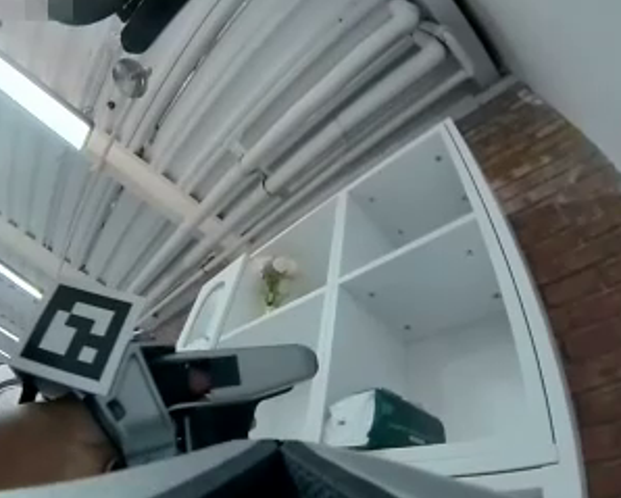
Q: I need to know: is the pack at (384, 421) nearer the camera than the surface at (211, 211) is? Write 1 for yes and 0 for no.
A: 1
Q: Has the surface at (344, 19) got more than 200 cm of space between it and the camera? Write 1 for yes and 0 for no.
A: 0
